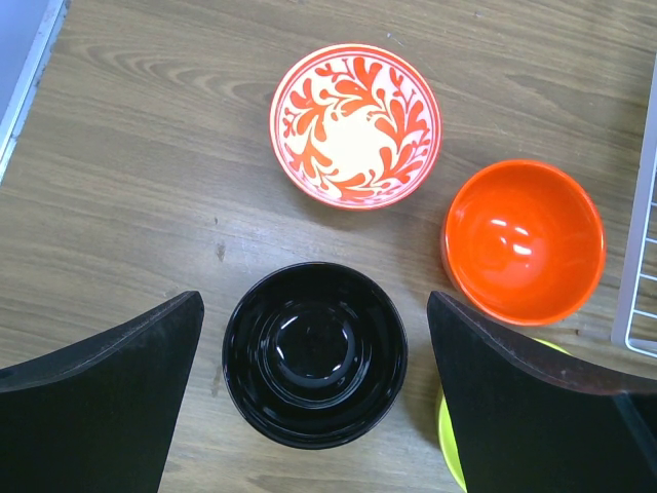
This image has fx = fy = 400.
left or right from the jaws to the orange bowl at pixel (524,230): Right
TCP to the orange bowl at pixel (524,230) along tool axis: 12.0 cm
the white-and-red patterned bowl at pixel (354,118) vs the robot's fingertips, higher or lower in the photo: Higher
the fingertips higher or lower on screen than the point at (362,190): Lower
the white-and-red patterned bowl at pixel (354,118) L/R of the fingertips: Right
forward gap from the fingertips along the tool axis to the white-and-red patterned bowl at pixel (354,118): 19.2 cm
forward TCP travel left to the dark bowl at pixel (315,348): 4.9 cm
